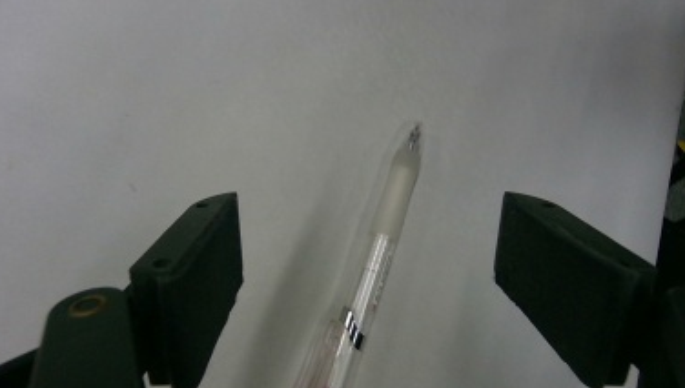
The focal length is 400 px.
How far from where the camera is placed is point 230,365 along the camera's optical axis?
0.465ft

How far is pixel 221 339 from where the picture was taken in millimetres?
144

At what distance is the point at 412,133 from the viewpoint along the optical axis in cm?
17.7

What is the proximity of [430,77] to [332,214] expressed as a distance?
8.2 centimetres

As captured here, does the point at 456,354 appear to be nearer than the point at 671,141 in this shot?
Yes

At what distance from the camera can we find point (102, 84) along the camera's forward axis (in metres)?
0.164

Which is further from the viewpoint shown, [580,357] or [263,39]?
[263,39]

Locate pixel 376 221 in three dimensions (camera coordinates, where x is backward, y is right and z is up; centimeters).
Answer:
(-16.4, 1.4, -1.1)

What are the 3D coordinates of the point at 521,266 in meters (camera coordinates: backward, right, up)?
(-0.092, 0.042, -0.017)

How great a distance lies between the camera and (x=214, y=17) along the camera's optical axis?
180 mm

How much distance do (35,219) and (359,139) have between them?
13.1 cm

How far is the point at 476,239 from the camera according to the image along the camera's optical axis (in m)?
0.168

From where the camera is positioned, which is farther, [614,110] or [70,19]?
[614,110]

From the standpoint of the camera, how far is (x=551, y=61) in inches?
7.85

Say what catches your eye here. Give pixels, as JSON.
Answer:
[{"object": "clear pen", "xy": [379, 265]}]

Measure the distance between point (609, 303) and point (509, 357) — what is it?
0.099 m

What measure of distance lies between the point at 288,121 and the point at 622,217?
0.157 m

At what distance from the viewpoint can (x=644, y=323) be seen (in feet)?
0.226
